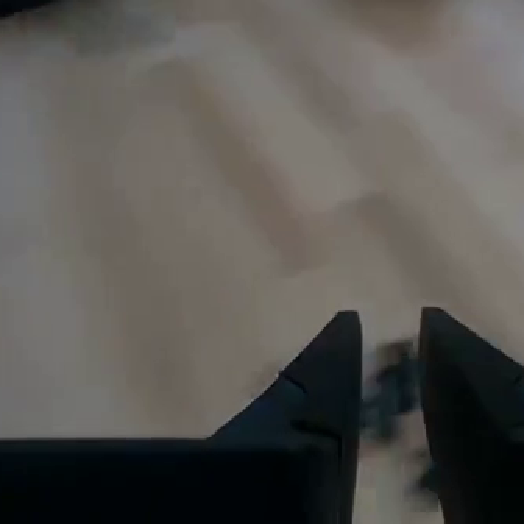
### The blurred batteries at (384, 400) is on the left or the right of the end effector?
Right.

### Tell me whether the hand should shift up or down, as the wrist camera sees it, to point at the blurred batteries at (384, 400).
Down.

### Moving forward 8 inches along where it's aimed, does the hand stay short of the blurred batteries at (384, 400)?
No.

